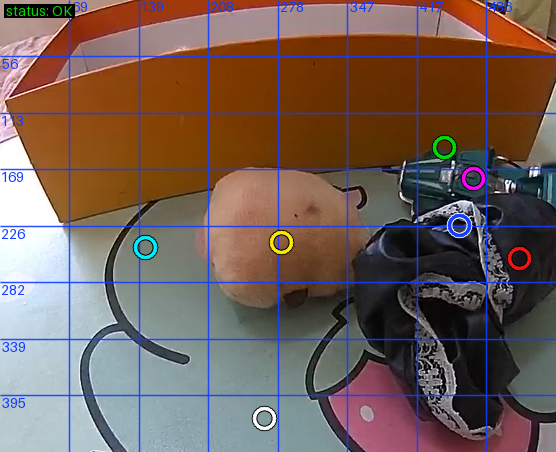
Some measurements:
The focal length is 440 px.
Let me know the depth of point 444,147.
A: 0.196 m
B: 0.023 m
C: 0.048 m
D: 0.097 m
A
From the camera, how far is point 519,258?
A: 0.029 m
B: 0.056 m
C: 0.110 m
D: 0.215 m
C
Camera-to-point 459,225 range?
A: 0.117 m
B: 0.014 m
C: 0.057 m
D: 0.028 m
A
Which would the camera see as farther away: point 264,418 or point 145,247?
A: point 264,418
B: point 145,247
B
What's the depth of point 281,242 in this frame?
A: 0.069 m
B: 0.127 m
B
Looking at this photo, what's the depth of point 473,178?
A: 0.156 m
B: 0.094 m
A
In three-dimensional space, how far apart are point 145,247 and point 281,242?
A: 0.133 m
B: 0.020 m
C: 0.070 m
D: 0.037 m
C
